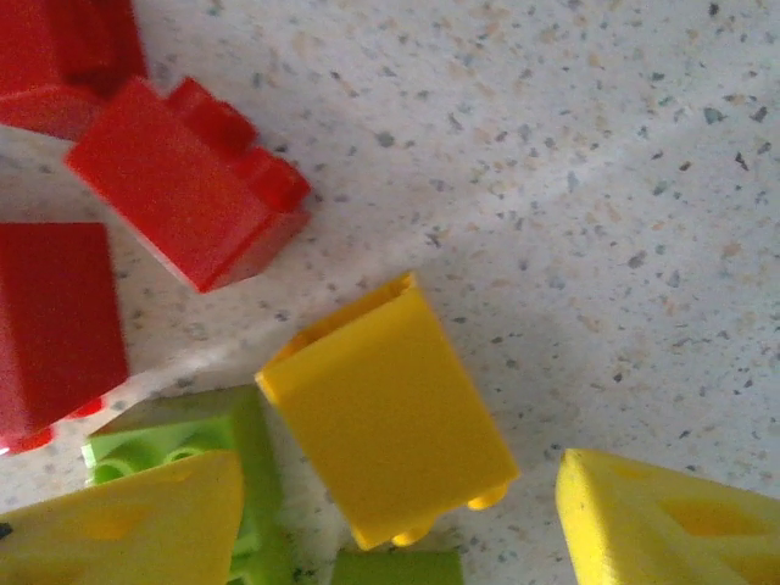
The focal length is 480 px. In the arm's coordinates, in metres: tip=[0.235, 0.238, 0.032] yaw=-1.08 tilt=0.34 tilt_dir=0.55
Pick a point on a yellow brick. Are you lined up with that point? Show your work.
Yellow brick: pixel (384, 416)
Going straight down, the gripper lands at: (398, 474)
Offset right in the image ≈ -0.002 m
Offset up in the image ≈ 0.016 m
Image right, in the arm's axes = (cos(yaw), sin(yaw)) = (cos(-1.08), sin(-1.08)) = (0.471, -0.882)
Image up, in the arm's axes = (-sin(yaw), cos(yaw)) = (0.882, 0.471)
Move = offset right × image right + offset up × image up = -0.002 × (0.471, -0.882) + 0.016 × (0.882, 0.471) = (0.013, 0.009) m
Goal = tip + move = (0.235, 0.238) + (0.013, 0.009) = (0.248, 0.247) m
Distance to move = √(0.013² + 0.009²) = 0.016 m
Lined up (within 0.02 m)? 0.016 < 0.02, so yes
